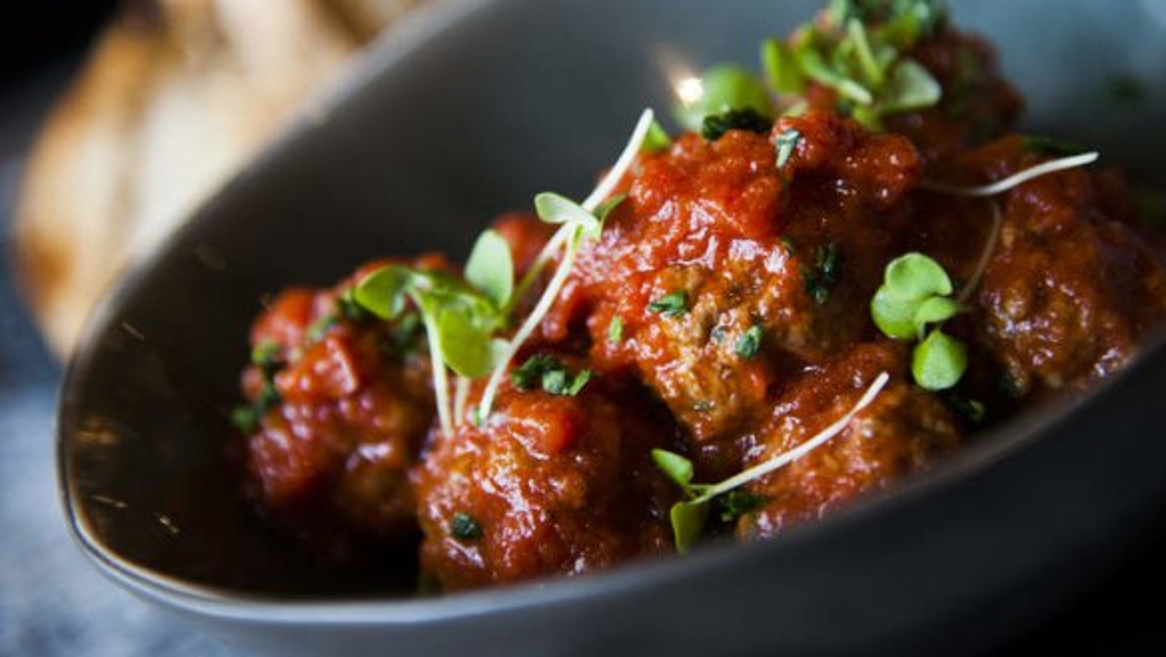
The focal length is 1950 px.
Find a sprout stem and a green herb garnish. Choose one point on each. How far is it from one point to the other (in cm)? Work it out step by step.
Sprout stem: pixel (795, 450), depth ≈ 21.5 cm
Green herb garnish: pixel (564, 250), depth ≈ 23.8 cm
Difference in the image plane ≈ 3.4 cm
Depth difference = 23.8 − 21.5 = 2.3 cm
Distance = √(difference in the image plane² + depth difference²) = √(3.4² + 2.3²) = 4.1 cm
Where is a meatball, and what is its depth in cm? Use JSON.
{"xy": [741, 266], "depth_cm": 21.7}
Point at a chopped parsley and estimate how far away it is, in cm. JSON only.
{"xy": [550, 376], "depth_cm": 22.8}
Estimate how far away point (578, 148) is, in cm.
31.5
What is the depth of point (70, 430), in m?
0.248
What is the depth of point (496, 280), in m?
0.243
